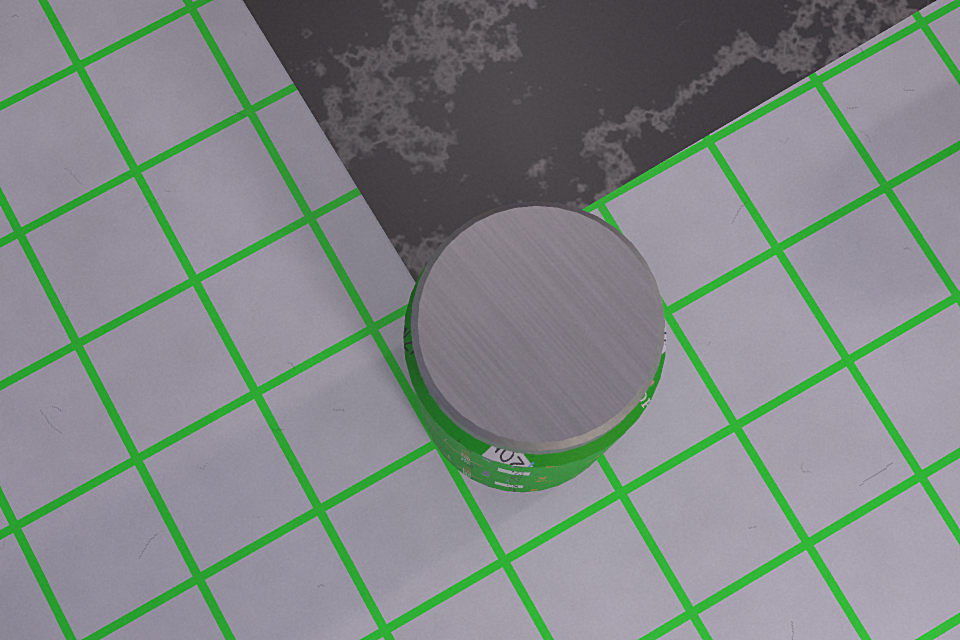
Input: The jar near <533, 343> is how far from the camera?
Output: 13.8 in
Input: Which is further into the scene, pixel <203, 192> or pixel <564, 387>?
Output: pixel <203, 192>
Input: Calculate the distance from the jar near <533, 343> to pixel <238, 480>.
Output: 6.9 in
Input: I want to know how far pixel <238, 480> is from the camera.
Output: 18.9 in
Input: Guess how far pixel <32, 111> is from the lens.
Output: 20.0 in
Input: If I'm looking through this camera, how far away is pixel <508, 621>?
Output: 18.6 in
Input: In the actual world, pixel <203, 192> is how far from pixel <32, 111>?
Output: 3.0 in
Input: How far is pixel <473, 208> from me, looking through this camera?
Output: 19.7 in
